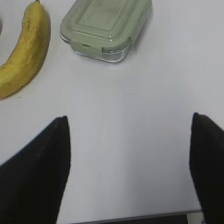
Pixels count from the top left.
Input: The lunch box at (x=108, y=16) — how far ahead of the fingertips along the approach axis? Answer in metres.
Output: 0.298m
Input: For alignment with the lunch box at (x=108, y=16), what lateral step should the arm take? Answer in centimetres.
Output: left 2.4cm
